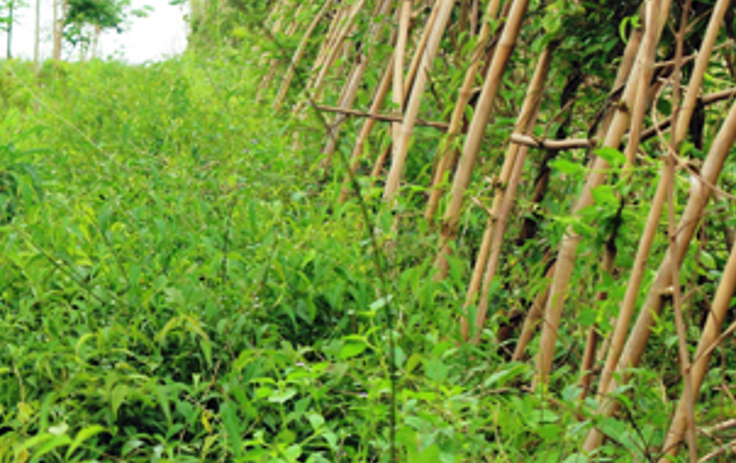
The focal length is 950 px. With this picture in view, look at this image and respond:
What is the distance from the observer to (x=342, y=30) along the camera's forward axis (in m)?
6.72

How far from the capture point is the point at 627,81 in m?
2.28

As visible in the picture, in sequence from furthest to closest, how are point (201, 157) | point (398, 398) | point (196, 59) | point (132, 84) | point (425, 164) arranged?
point (196, 59), point (132, 84), point (201, 157), point (425, 164), point (398, 398)

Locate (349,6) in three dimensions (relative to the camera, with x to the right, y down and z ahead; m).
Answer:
(-0.14, -1.60, 6.77)

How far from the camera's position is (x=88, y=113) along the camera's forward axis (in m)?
6.61

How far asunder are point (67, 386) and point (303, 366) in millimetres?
547

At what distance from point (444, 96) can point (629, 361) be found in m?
1.86

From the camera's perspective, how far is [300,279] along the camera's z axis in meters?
2.82

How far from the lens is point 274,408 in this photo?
2311mm

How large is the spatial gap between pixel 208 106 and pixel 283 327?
14.8 ft

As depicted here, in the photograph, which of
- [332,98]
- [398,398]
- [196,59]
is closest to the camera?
[398,398]

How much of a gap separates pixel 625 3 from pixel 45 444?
5.77 ft

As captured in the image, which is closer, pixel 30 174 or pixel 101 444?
pixel 101 444

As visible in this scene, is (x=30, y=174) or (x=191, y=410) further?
(x=30, y=174)

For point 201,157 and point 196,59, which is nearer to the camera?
point 201,157

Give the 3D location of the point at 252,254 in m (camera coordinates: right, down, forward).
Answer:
(-0.37, 0.07, 3.02)

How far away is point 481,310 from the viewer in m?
2.73

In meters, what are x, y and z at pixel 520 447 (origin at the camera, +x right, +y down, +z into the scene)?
(0.33, 0.47, 2.10)

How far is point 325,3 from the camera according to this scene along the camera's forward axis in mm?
7411

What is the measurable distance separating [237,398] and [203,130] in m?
3.61

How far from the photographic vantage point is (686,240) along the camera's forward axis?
1.74 m

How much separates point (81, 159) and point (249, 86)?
433 cm

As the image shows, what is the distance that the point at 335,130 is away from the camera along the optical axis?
484cm
